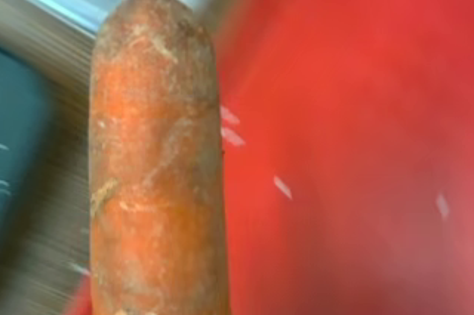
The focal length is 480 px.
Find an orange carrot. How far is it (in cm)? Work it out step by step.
Location: (157, 210)
Edges: (90, 227), (224, 221)
Size in the image = sqrt((224 - 90)**2 + (227 - 221)**2) = 134 px
Physical size ~ 2.2 cm
Distance from the camera = focal length * physical size / size in the image = 480 * 2.2 / 134 = 7.9 cm
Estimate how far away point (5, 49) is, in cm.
23.0
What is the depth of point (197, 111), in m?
0.08
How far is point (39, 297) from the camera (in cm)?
27.0
